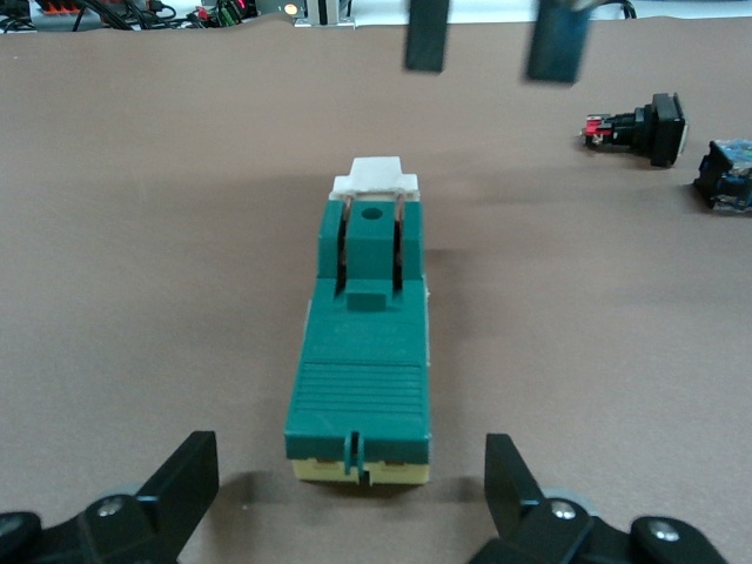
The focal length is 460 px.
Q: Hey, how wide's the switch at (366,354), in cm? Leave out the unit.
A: 4.3
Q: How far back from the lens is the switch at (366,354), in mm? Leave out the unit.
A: 152
